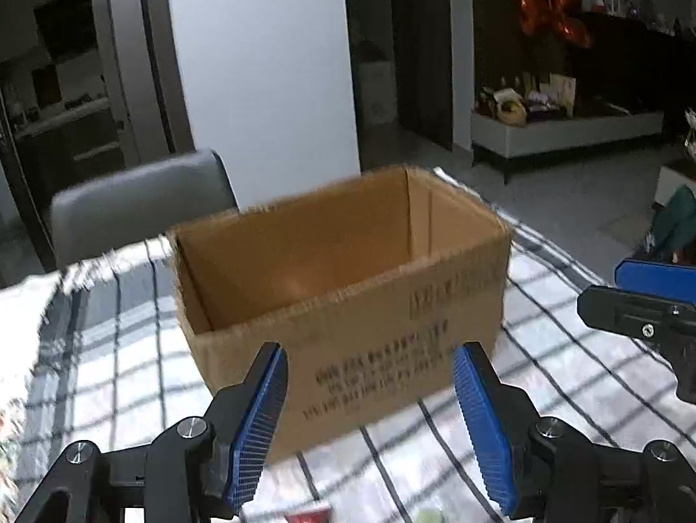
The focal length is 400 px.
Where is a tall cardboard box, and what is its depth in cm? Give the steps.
Position in the image: (271, 278)
Endpoints: (320, 189), (383, 415)
Apparent size = √((383 - 320)² + (415 - 189)²) = 235 px
Physical size ≈ 20.4 cm
Distance = focal length × physical size / apparent size = 400 × 20.4 / 235 = 34.7 cm
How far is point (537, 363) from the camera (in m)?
0.36
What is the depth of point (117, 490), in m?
0.06
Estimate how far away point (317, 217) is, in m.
0.37
